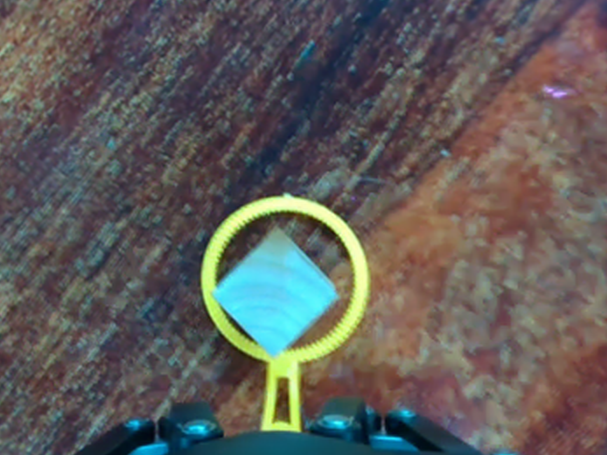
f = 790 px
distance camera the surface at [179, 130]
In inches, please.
11.4 inches
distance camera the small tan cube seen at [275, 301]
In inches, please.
10.3 inches
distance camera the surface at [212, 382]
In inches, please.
11.6 inches
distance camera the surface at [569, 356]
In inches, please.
11.7 inches
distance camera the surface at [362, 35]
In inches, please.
11.5 inches
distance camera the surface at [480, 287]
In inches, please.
11.6 inches
